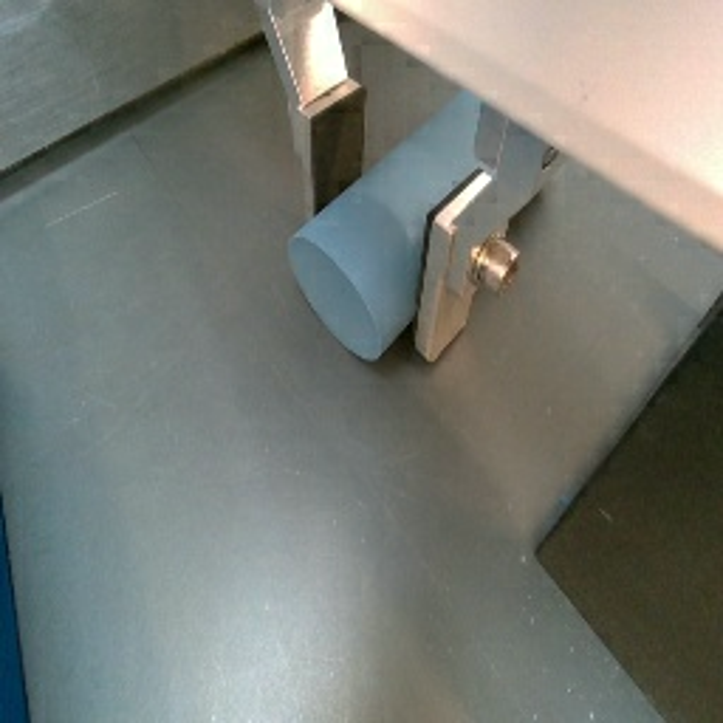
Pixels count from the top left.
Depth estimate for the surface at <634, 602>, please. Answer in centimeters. Roughly 8.9 centimeters.
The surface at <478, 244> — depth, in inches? 4.2 inches or so.
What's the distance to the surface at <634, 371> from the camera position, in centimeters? 13.6 centimeters, roughly.
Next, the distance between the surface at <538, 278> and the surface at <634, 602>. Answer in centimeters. They're about 8.8 centimeters apart.
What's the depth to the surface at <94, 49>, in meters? Depth: 0.189 meters.
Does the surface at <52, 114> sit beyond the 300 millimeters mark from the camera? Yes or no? No.
